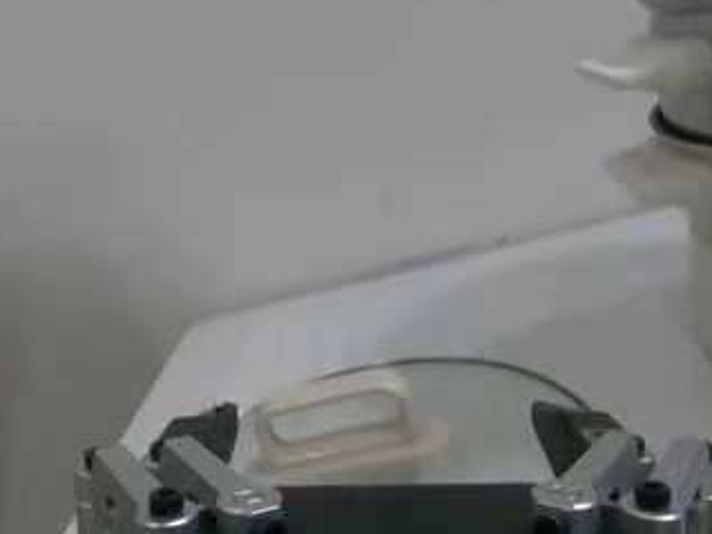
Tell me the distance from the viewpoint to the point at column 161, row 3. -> I'd estimate 0.678 meters.
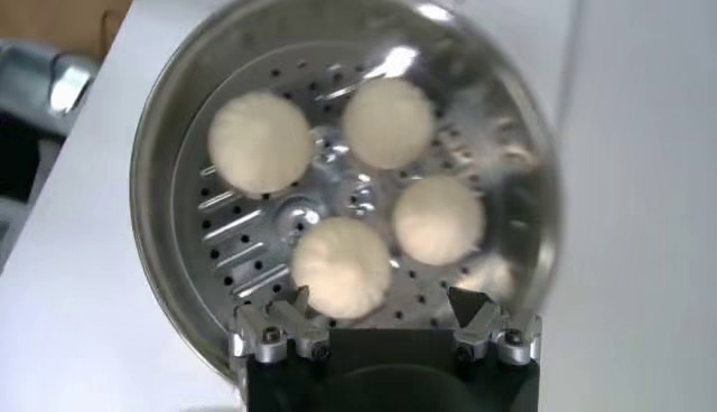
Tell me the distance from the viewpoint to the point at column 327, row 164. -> I'd estimate 0.308 meters.
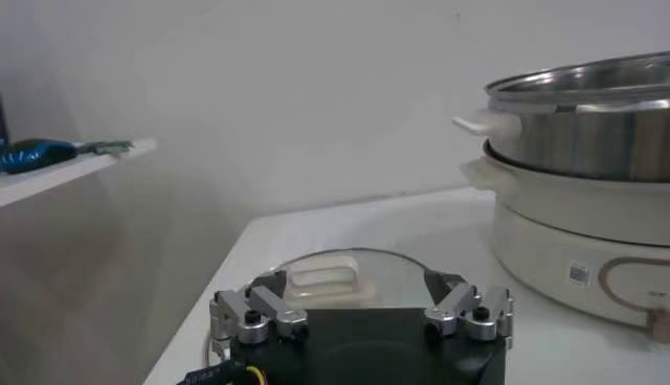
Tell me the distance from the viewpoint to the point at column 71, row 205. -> I'd estimate 0.775 meters.
